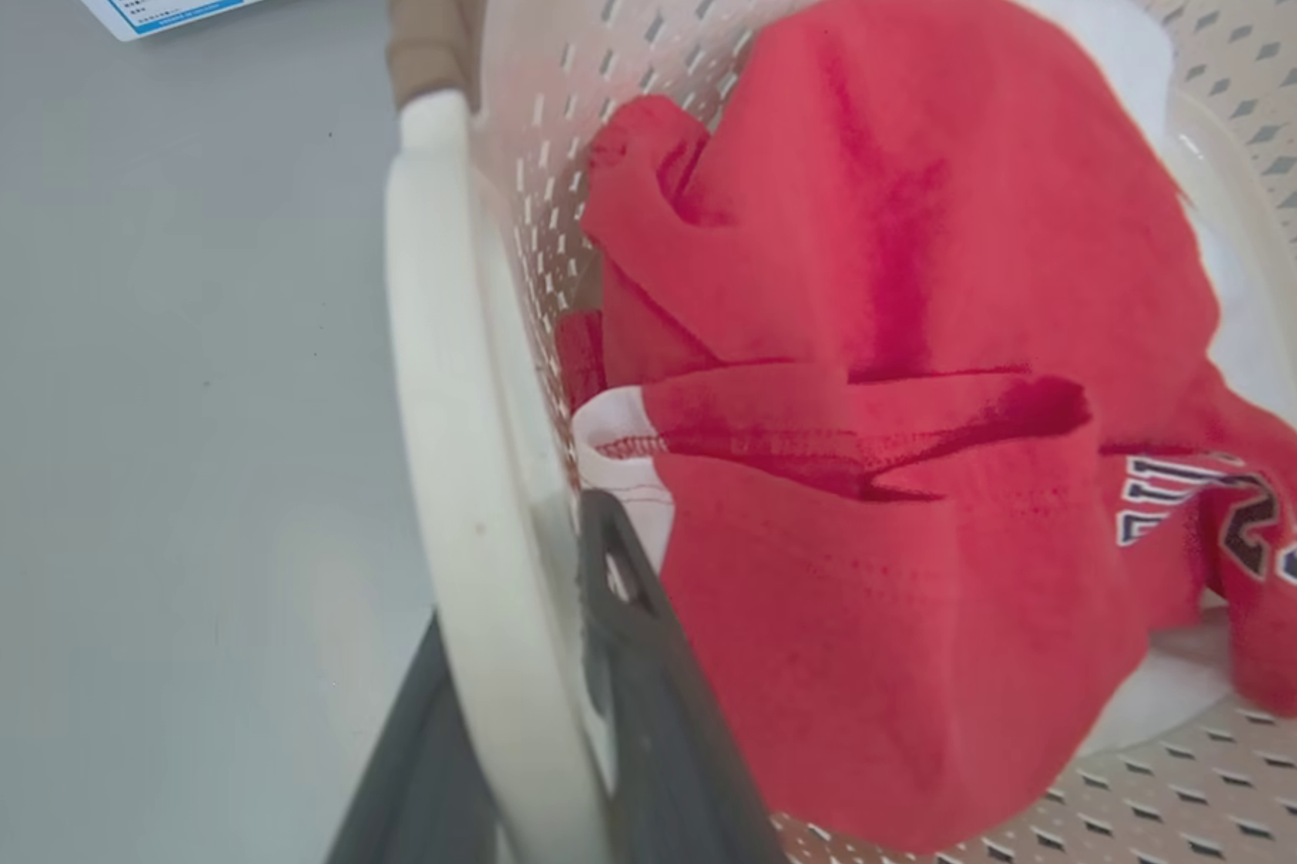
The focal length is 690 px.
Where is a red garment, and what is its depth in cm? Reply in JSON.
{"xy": [904, 325], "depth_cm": 15.1}
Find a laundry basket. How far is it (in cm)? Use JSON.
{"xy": [1259, 830], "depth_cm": 15.0}
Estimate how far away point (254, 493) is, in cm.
22.5
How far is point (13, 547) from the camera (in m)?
0.223
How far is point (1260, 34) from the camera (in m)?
0.178
